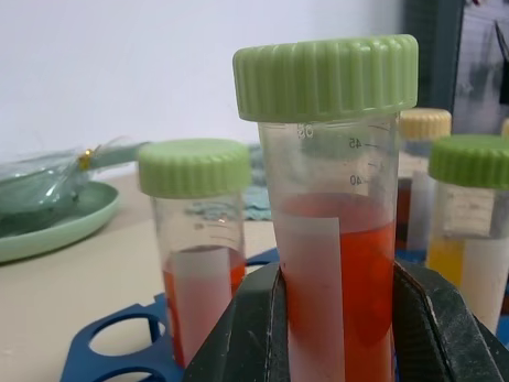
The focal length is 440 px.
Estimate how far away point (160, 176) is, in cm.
12.5
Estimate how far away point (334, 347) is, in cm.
9.1
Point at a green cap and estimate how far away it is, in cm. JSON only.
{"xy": [343, 77], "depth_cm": 7.0}
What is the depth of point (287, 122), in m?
0.076
